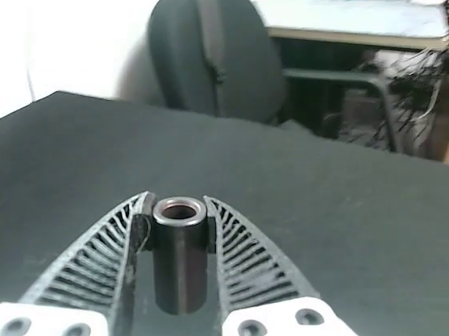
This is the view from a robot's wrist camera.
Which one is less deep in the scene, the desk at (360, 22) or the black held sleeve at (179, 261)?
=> The black held sleeve
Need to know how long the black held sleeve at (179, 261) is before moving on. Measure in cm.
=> 4.0 cm
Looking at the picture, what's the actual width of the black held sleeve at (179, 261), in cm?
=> 1.8 cm
